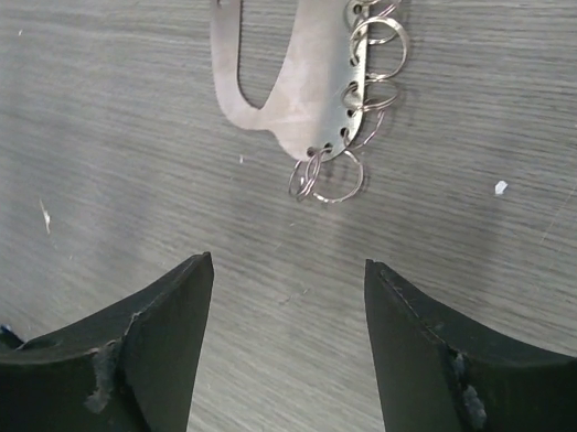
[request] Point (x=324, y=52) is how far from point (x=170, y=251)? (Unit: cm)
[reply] 13.1 centimeters
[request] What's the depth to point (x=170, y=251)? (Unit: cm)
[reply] 23.7 centimeters
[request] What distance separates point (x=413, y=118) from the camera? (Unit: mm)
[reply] 167 millimeters
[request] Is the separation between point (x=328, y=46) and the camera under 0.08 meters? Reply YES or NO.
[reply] NO
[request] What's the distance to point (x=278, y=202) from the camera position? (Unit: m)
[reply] 0.200 meters
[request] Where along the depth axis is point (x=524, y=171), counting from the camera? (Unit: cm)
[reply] 14.9 centimeters
